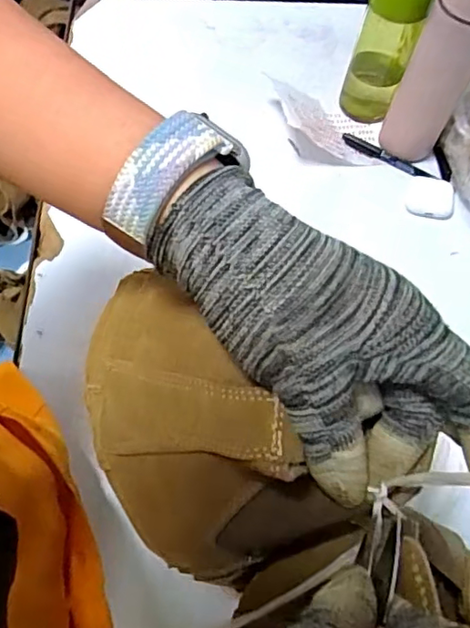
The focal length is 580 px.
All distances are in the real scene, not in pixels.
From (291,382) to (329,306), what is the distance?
3.0cm

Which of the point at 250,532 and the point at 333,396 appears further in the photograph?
the point at 250,532

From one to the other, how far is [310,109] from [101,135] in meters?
0.517

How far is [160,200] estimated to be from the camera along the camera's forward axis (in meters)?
0.217

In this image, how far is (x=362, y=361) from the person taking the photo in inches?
8.78

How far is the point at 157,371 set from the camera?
27.4 cm

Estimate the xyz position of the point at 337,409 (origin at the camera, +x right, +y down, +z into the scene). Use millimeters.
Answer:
(37, 34, 214)

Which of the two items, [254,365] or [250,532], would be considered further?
[250,532]

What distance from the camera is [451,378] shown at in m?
0.221

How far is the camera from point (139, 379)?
0.282 meters

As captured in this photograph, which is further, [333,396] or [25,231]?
[25,231]

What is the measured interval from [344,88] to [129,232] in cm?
56.1

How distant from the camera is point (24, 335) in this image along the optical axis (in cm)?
56.3

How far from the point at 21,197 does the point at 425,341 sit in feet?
4.617

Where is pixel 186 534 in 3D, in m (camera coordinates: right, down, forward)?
(-0.023, 0.103, 0.286)

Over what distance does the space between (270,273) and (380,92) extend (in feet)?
1.786

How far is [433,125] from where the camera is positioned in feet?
2.130

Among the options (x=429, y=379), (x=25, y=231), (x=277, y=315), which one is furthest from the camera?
(x=25, y=231)

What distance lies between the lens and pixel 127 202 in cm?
22.1

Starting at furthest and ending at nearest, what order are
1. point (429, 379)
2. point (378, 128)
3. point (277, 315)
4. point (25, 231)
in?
point (25, 231), point (378, 128), point (429, 379), point (277, 315)

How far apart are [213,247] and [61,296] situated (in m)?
0.399

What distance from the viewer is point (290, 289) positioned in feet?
0.671

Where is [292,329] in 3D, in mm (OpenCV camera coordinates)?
(20, 5, 203)
